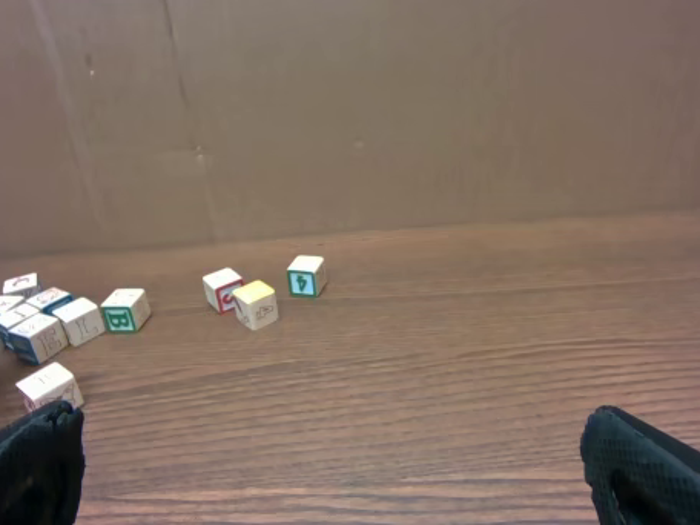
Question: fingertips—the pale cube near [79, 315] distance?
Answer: Roughly 42.9 centimetres

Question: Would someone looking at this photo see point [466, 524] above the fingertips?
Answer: No

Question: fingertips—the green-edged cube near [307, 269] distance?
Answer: Roughly 39.7 centimetres

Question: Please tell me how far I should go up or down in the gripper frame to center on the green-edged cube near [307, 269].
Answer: 15.3 centimetres down

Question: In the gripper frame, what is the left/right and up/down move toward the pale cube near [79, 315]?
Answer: 24.3 centimetres left, then 17.2 centimetres down

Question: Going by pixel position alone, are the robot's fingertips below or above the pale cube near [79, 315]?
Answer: Below

